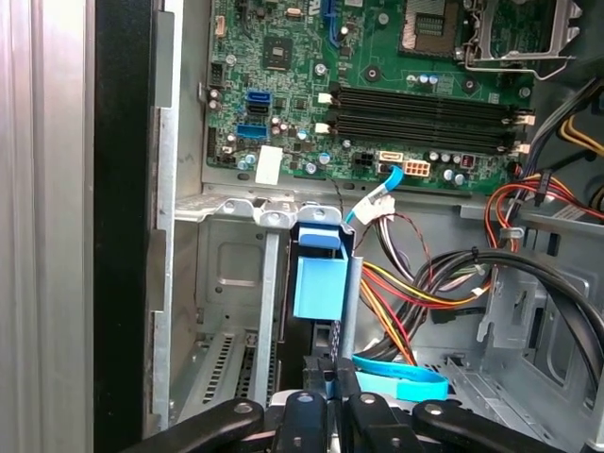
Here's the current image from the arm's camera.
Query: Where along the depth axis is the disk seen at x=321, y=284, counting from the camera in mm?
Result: 156 mm
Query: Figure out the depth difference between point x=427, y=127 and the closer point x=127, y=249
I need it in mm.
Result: 147 mm
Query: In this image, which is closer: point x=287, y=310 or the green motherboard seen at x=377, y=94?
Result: point x=287, y=310
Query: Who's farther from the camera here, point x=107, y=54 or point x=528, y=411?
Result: point x=528, y=411
